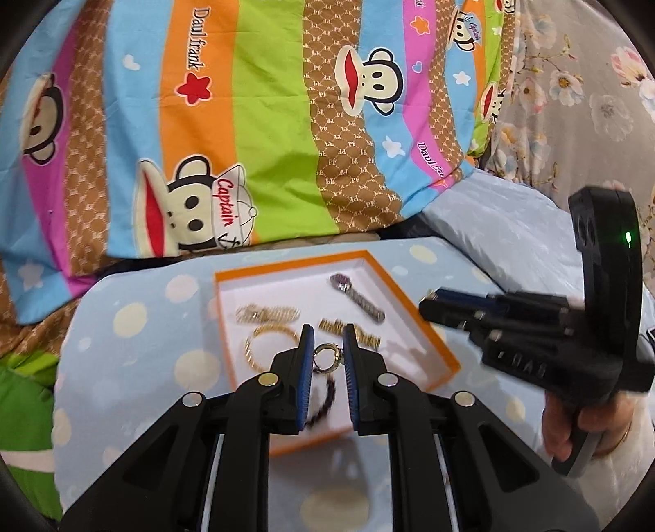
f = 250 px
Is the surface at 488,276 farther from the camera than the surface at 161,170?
Yes.

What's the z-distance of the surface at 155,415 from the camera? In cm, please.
~16.0 cm.

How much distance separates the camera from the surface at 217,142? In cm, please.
~35.4 cm.

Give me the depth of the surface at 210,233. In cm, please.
~36.5 cm.

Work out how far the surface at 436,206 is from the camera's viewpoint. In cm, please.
~49.6 cm.

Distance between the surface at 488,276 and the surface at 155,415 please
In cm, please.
~52.0 cm.

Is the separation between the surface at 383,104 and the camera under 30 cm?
No.

